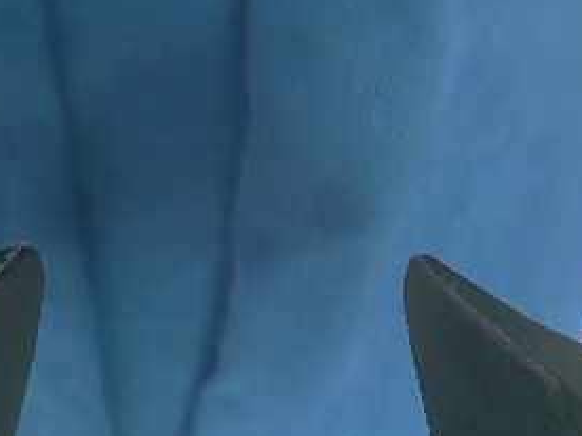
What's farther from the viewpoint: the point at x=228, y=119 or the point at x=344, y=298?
The point at x=344, y=298.

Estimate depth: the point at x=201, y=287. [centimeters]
17.3cm.

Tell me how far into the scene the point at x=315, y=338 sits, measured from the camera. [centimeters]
18.5cm.

